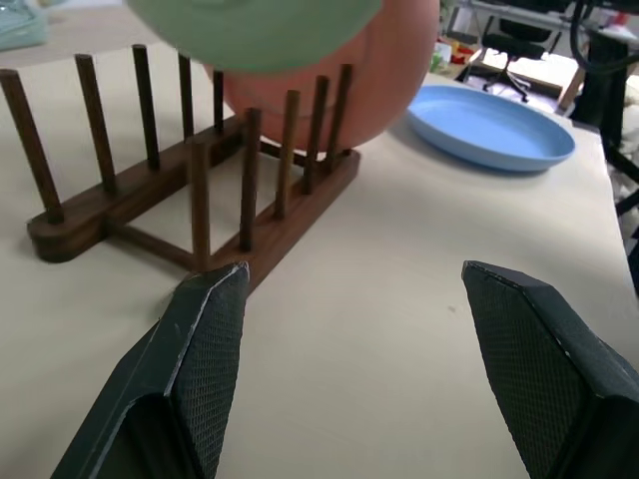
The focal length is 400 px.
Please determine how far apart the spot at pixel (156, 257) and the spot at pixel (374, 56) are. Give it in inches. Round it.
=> 7 inches.
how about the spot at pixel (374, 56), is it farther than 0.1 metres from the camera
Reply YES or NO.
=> YES.
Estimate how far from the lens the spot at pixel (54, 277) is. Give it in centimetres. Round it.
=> 21 centimetres.
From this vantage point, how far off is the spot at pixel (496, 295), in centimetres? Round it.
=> 9 centimetres.
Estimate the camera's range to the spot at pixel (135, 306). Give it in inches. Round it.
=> 8 inches.
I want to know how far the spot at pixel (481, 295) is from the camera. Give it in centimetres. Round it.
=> 9 centimetres.
